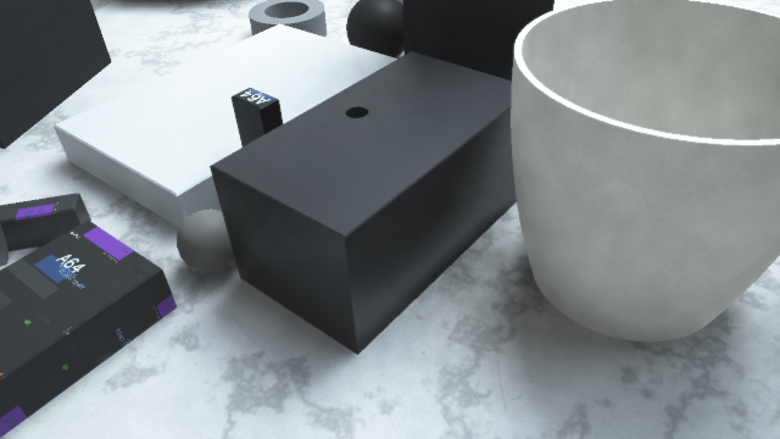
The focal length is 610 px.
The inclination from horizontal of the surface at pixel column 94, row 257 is 0 degrees.
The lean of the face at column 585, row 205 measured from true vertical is 7 degrees.
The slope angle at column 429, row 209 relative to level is 90 degrees.
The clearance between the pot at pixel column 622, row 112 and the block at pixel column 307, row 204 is 8 mm.
